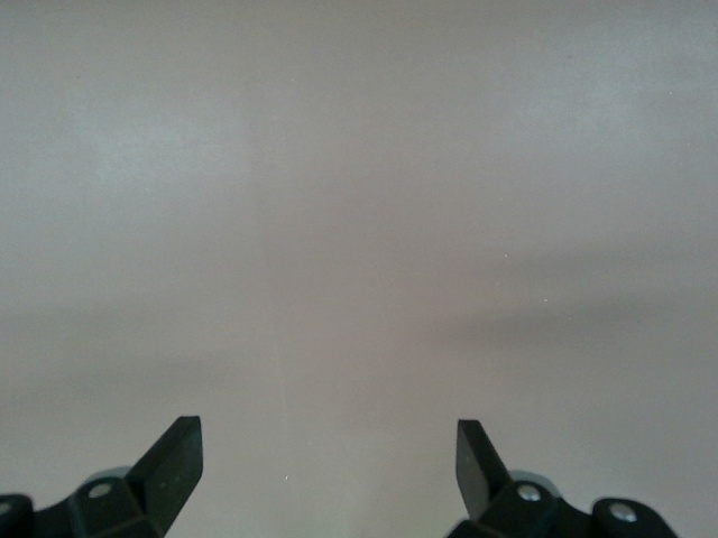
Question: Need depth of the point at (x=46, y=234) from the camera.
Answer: 541 mm

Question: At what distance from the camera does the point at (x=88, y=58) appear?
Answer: 500 mm

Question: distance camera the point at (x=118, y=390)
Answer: 582 mm

